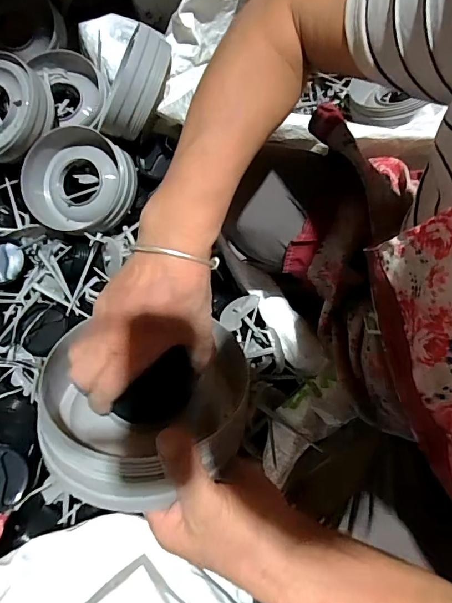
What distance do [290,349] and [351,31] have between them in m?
0.431

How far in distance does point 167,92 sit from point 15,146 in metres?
0.263

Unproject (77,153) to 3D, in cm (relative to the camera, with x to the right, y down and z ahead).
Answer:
(-23.0, -23.2, 63.8)

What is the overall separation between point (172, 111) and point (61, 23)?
40.0cm

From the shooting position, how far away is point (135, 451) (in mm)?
322

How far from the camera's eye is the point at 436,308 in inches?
10.86

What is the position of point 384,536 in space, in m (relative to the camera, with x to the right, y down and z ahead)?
(0.143, 0.207, 0.399)

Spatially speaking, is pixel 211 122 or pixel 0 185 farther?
pixel 0 185

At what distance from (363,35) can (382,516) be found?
1.351 feet

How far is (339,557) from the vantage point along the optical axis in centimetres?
29.8

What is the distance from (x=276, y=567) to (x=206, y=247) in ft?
0.679

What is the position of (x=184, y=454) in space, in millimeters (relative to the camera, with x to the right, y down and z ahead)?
(-25, 92, 276)

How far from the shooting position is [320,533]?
0.318 metres

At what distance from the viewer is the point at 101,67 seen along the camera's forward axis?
0.721 m

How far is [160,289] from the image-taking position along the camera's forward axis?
0.953 feet

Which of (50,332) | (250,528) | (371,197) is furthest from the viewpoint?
(50,332)

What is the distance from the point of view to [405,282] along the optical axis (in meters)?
0.308

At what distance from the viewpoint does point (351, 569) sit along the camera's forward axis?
0.966ft

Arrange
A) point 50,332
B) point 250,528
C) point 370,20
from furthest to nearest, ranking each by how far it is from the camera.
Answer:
point 50,332, point 250,528, point 370,20

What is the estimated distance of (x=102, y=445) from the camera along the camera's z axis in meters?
0.322

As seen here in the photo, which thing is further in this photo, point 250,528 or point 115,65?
point 115,65

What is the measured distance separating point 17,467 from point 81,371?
12.62 inches

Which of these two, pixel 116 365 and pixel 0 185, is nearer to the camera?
pixel 116 365
